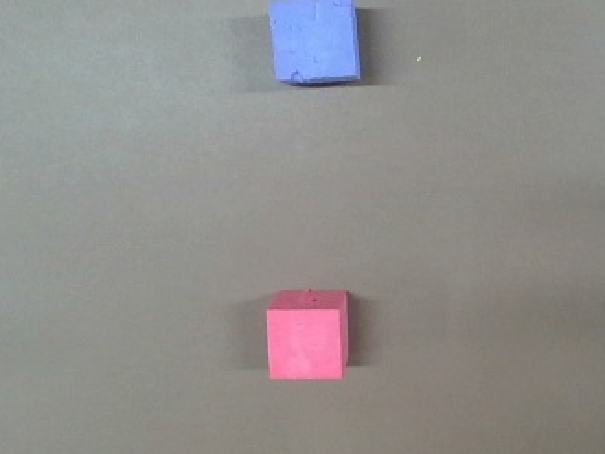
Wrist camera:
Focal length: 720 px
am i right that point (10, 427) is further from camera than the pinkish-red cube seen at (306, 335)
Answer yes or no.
yes

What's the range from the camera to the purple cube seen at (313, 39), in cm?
54.0

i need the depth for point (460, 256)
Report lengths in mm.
607

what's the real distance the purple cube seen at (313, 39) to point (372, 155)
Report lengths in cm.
11.4

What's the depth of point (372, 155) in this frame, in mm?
606

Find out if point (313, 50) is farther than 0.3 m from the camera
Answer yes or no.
yes

